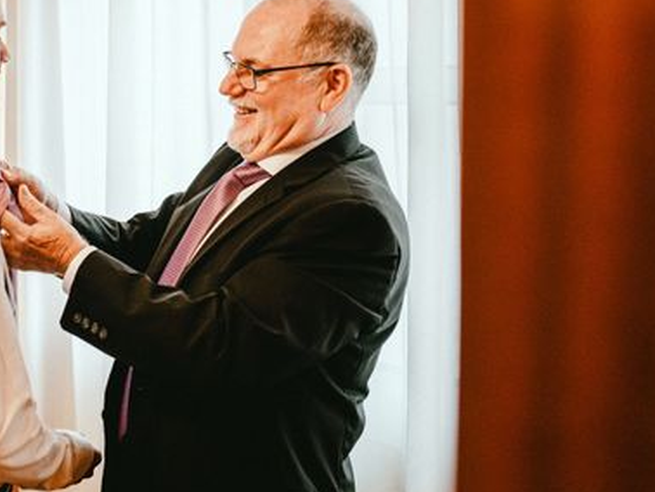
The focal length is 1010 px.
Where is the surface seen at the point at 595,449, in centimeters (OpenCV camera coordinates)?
(35, 27, 135)

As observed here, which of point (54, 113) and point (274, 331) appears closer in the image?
point (274, 331)

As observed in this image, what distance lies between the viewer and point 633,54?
1310 millimetres

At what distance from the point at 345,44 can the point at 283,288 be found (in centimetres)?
43

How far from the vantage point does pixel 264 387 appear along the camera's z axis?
1431 mm

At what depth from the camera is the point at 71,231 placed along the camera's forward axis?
1490 mm

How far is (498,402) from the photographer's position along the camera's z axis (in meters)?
1.45

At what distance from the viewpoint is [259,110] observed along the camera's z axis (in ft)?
5.20

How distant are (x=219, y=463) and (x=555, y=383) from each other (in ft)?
1.65

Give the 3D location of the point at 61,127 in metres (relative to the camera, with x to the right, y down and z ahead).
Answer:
(-0.64, -0.29, 2.41)

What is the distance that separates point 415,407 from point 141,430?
1.56 ft

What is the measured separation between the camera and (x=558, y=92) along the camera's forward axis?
1386 millimetres

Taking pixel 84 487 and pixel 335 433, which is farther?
pixel 84 487

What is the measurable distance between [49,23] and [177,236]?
97 centimetres

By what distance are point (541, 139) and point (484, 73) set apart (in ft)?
0.43

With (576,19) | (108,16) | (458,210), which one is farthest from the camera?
(108,16)

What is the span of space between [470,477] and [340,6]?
75 centimetres

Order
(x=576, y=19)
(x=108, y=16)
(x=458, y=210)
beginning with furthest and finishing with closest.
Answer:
1. (x=108, y=16)
2. (x=458, y=210)
3. (x=576, y=19)

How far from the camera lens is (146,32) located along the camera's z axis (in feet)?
7.35

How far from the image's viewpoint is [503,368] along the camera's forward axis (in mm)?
1446

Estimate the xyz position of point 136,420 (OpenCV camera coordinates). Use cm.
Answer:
(-30, 27, 156)

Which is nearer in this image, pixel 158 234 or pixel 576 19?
pixel 576 19

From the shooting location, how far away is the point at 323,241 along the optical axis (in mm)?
1435
